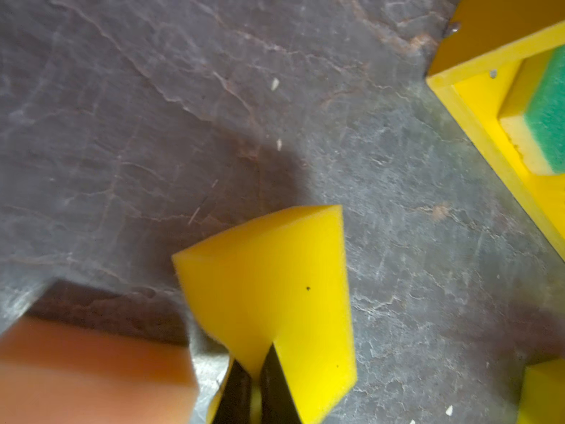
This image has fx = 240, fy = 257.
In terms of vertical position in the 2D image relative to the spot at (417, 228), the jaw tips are further down.
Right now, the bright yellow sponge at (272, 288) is 2.8 centimetres from the gripper tips.
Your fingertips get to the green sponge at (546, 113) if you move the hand 20.5 centimetres right, 7.1 centimetres up and 11.8 centimetres forward.
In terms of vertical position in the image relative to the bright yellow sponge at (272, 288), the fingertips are further down.
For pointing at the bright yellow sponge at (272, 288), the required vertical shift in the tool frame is up.
